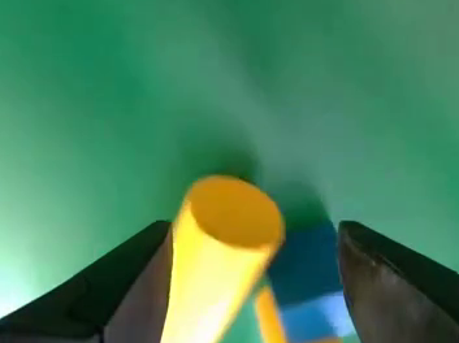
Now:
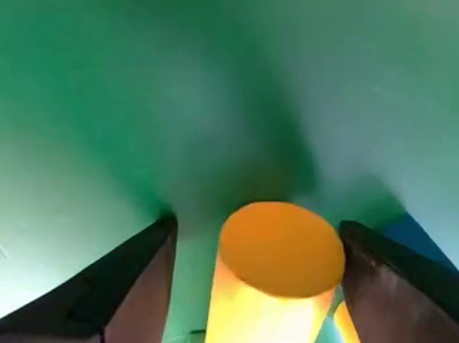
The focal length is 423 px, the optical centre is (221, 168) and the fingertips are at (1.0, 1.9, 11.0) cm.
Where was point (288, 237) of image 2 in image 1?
[240, 203]
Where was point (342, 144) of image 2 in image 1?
[284, 148]
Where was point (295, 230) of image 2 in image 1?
[247, 199]
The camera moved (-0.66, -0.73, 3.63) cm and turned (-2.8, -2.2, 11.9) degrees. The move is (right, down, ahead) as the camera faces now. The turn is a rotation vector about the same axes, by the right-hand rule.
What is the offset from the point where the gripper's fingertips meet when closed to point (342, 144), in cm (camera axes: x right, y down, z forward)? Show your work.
In image 1: (284, 148)
Lens distortion: small
With the camera's turn undone = (284, 148) rotated by (2.8, 2.2, -11.9) degrees = (293, 113)
Shift in x = 293 − 342 = -49 px
Pixels from centre = 293 − 221 = 72 px
Depth = (focal length × move right − pixels from centre × move ahead) / shift = (423 × (-0.66) − 72 × 3.63) / (-49) = (-279.18 − 261.36) / (-49) = -540.54 / (-49) = 11.0 cm
Right of the camera = (x − centre x) × depth / focal length = (342 − 221) × 11.0 / 423 = 3.1 cm
Down from the camera = (y − centre y) × depth / focal length = (144 − 168) × 11.0 / 423 = -0.6 cm
From the fingertips = (right, down, depth) − fingertips = (3.1, -0.6, 11.0) − (1.0, 1.9, 11.0) = (2.1, -2.5, 0.0) cm
Is that point where the fingertips would close? no
